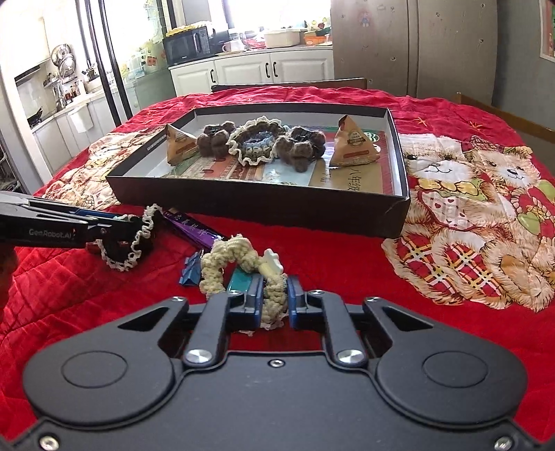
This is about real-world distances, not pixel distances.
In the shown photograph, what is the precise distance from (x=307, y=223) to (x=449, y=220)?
13.3cm

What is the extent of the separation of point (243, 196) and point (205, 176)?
100 mm

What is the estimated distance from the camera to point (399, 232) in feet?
0.62

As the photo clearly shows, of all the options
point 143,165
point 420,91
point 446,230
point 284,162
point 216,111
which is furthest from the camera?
point 420,91

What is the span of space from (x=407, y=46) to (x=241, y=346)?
4.580ft

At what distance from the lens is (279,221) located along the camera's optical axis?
0.722ft

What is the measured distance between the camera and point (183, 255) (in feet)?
0.69

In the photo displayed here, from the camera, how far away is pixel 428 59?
939mm

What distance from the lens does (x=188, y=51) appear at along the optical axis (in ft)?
5.39

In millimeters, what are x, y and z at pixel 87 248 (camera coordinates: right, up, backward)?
(-203, -31, -222)

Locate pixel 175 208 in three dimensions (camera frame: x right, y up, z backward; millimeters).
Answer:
(-105, 11, -253)

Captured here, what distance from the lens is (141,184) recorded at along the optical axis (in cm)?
24.5

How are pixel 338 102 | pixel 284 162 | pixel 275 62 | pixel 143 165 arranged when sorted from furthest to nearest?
pixel 275 62 > pixel 338 102 > pixel 143 165 > pixel 284 162

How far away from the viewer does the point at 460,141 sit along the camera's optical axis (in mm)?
306

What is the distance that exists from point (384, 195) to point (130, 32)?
7.604 feet

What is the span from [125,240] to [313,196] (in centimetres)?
16.5

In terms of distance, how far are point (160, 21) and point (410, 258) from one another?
256.7 centimetres

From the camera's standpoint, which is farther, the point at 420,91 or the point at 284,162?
the point at 420,91

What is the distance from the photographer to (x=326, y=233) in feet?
0.69

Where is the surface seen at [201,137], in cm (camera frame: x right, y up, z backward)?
(-9.6, 10.5, -31.0)

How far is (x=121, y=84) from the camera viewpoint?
146.1 centimetres

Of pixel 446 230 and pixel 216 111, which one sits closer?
pixel 446 230

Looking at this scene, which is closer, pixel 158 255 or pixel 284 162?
pixel 158 255
